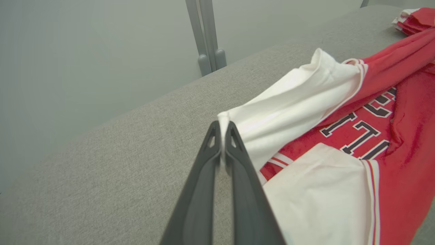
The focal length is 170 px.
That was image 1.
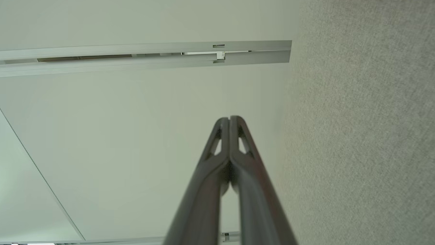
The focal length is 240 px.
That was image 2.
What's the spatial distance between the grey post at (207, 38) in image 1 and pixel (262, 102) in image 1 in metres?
0.534 m
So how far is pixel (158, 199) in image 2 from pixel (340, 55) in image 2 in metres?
1.084 m
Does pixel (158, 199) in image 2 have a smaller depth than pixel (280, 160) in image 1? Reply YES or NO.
NO
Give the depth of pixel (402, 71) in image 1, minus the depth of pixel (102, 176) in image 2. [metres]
-0.809 m
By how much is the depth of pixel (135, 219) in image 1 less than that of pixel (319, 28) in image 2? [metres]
0.083 m
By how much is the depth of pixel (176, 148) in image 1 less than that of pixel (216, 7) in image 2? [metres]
0.399 m
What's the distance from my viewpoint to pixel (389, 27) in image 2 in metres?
0.163 m
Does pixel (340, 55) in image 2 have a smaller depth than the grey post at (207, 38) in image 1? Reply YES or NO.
YES
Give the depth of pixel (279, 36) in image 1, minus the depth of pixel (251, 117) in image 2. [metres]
-0.145 m
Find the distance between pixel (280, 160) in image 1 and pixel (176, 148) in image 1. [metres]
0.138 m
